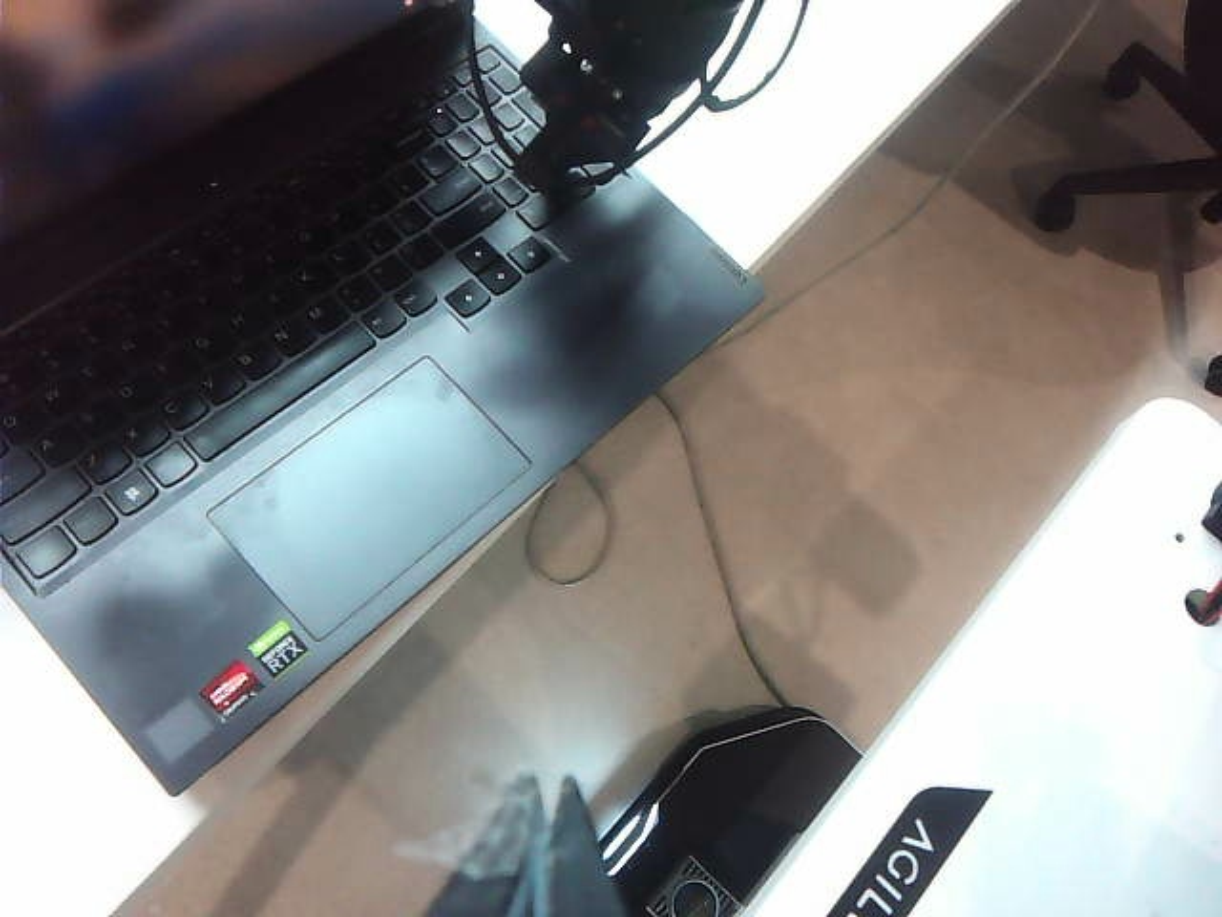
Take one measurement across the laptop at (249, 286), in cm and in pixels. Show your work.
Real size ≈ 25.5 cm
Edges: (75, 81), (470, 547)
Size in pixels = √((470 − 75)² + (547 − 81)²) = 611 px
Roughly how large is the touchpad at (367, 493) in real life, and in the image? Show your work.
Real size ≈ 12.0 cm
Edges: (262, 578), (475, 407)
Size in pixels = √((475 − 262)² + (578 − 407)²) = 273 px
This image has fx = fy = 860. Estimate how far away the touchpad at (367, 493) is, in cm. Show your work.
Depth = focal length × real size ÷ size in pixels = 860 × 12.0 ÷ 273 = 37.8 cm
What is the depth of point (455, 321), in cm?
42.8
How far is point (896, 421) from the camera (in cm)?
136.4
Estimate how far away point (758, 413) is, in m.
1.33
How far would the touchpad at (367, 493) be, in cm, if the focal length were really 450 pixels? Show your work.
Depth = focal length × real size ÷ size in pixels = 450 × 12.0 ÷ 273 = 19.8 cm
